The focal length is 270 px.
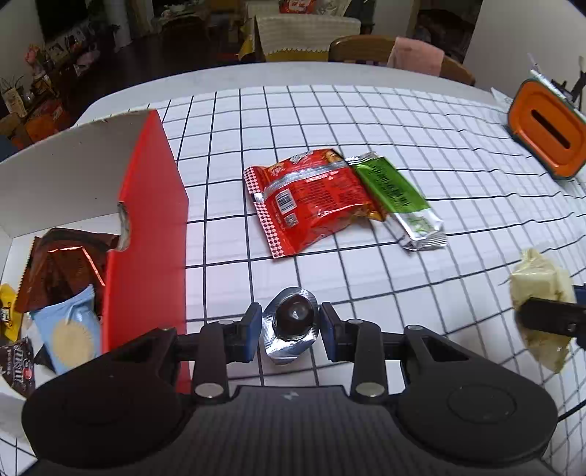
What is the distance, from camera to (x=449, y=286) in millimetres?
219

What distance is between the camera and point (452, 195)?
281mm

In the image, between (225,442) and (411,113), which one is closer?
(225,442)

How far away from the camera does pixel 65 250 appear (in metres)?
0.149

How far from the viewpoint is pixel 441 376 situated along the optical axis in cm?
5.7

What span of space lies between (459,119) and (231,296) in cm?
47.1

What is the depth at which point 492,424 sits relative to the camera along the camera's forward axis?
3.7cm

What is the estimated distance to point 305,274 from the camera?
0.222 meters

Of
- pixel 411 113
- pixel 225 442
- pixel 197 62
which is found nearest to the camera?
pixel 225 442

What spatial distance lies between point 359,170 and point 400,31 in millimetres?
2157

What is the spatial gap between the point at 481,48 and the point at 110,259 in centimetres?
136.8

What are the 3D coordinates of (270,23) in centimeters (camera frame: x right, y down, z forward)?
(-12.1, -142.2, 133.5)

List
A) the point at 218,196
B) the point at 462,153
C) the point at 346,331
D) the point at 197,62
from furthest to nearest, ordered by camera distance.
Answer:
the point at 197,62, the point at 462,153, the point at 218,196, the point at 346,331

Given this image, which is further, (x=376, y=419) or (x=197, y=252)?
(x=197, y=252)

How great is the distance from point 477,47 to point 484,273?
3.888ft

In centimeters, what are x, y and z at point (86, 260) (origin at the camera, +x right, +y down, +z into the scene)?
(-14.7, 1.1, 15.9)

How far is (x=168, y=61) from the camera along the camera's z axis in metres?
2.185

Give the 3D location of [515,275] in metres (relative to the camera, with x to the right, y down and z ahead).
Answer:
(0.126, 0.017, 0.114)

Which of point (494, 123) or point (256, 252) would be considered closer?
point (256, 252)

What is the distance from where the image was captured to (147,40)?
111.68 inches

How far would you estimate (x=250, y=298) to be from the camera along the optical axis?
0.688 ft

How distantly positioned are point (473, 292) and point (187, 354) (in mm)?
247

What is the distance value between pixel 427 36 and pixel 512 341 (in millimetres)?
3663
